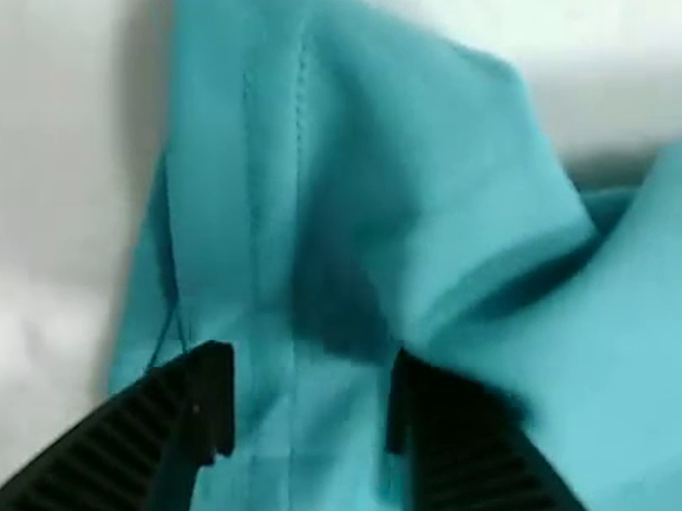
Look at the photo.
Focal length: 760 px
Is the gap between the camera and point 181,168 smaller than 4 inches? no
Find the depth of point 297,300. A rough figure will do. approximately 5 inches
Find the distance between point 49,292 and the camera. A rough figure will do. approximately 5 inches
